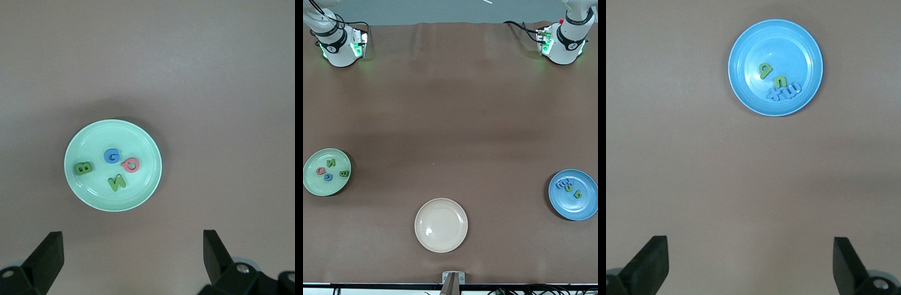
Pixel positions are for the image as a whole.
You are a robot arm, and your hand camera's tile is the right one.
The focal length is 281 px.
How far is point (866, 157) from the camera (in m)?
0.63
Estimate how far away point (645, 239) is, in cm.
68.0
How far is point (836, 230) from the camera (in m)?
0.66
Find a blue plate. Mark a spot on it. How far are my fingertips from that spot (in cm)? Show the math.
Where the fingertips would meet: at (750, 253), depth: about 16.4 cm
Blue plate: at (744, 79), depth: about 60.6 cm
Forward = object depth - fingertip depth = 60.6 - 16.4 = 44.2 cm
Right of the fingertips: about -4.1 cm
Down from the fingertips: about -20.7 cm
Total distance = sqrt(forward^2 + right^2 + down^2) = sqrt(44.2^2 + (-4.1)^2 + (-20.7)^2) = 49.0 cm
